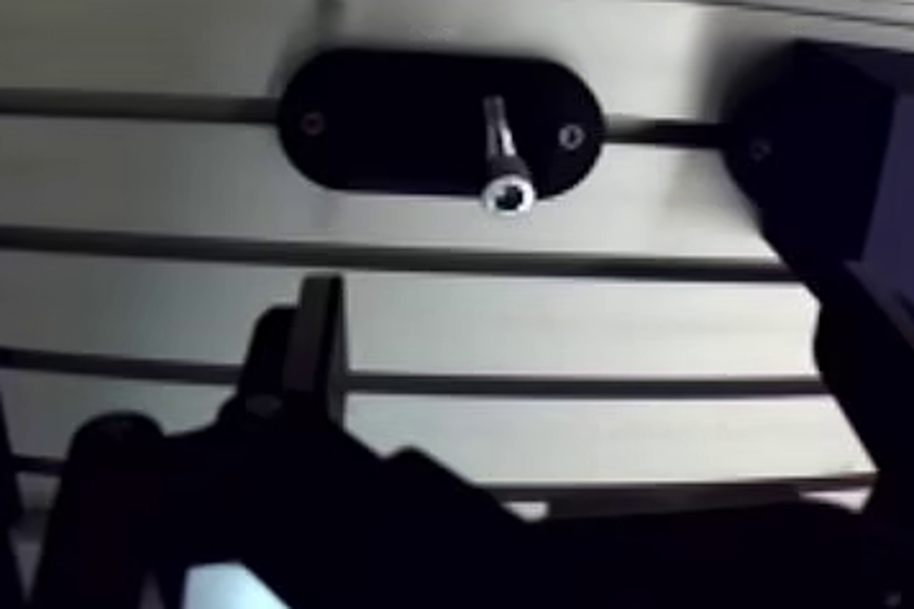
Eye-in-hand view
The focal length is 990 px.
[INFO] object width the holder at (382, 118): 4.5 centimeters
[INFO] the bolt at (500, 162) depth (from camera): 27.5 centimeters
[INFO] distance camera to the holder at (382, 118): 30.6 centimeters
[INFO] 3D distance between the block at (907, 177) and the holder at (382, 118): 16.0 centimeters
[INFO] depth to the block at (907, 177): 25.8 centimeters
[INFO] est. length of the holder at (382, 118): 10.7 centimeters
